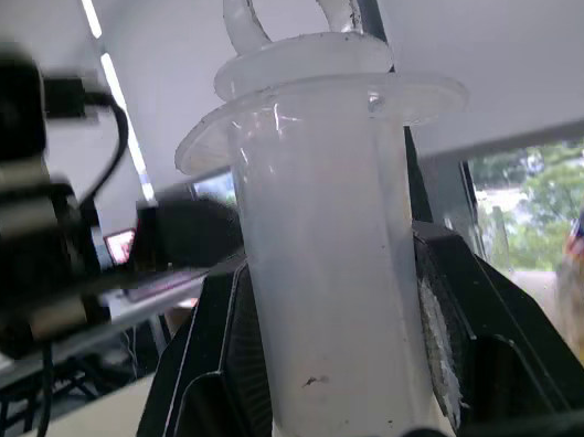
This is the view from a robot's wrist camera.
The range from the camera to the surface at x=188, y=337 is 6.8 centimeters.
